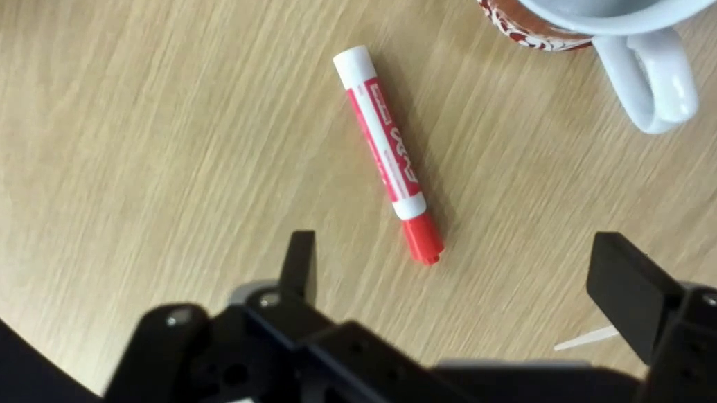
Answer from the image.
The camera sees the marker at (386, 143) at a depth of 10 inches.
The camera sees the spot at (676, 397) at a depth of 3 inches.
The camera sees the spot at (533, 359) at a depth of 11 inches.
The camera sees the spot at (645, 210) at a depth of 10 inches.
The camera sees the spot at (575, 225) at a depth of 11 inches.
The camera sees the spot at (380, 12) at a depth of 10 inches.
